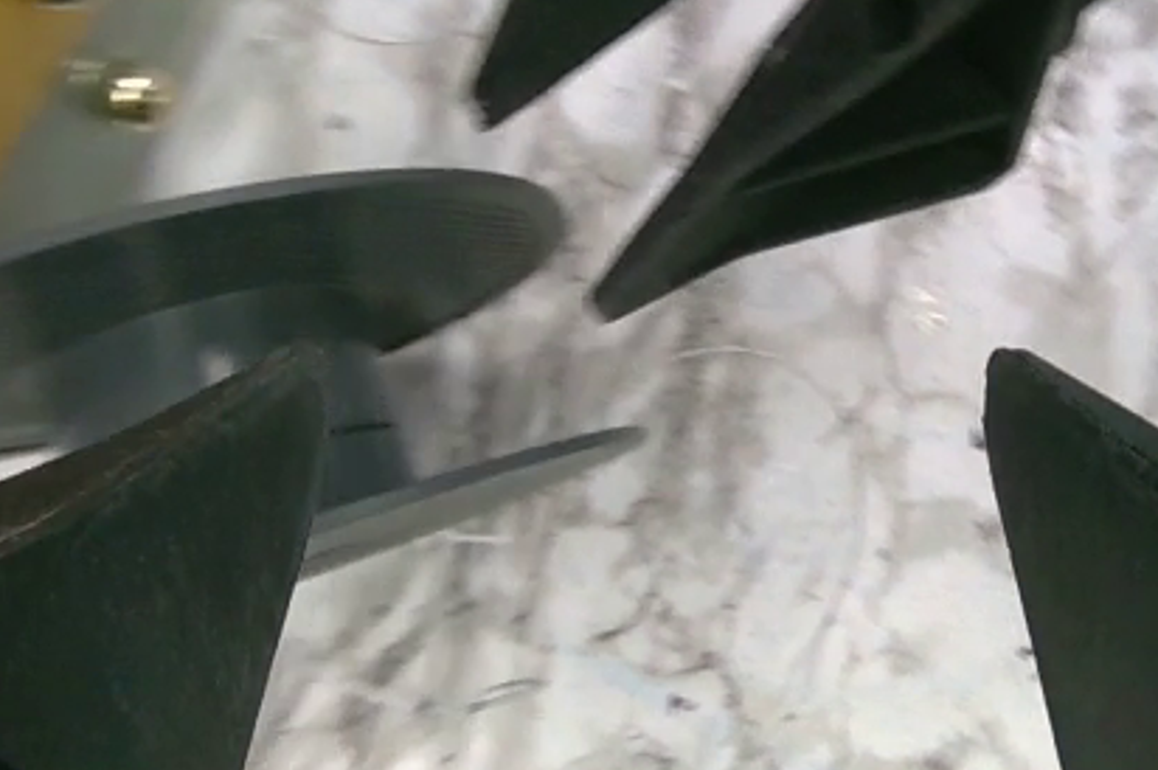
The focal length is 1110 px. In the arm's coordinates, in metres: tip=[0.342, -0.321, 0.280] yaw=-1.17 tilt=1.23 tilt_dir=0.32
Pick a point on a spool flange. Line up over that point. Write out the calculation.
Spool flange: at (189, 285)
Spot straight below the gripper: (533, 532)
Gap right in the image ≈ -0.085 m
Gap up in the image ≈ 0.036 m
Image right, in the arm's axes = (cos(yaw), sin(yaw)) = (cos(-1.17), sin(-1.17)) = (0.390, -0.921)
Image up, in the arm's axes = (-sin(yaw), cos(yaw)) = (0.921, 0.390)
Move = gap right * image right + gap up * image up = -0.085 * (0.390, -0.921) + 0.036 * (0.921, 0.390) = (0.000, 0.092) m
Goal = tip + move = (0.342, -0.321) + (0.000, 0.092) = (0.342, -0.229) m
Distance to move = sqrt(0.000^2 + 0.092^2) = 0.092 m
Already lined up (within 0.02 m)? 0.092 >= 0.02, so no
